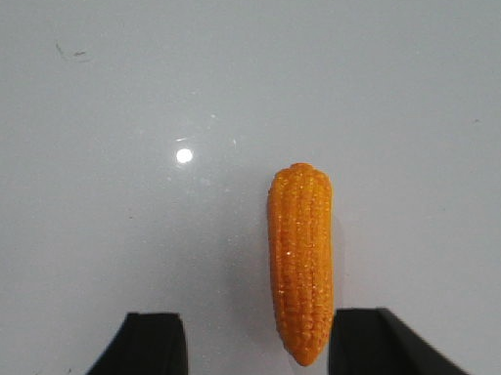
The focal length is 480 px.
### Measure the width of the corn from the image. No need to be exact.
It's about 4 cm across.

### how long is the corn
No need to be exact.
About 14 cm.

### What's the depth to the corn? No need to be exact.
It's about 33 cm away.

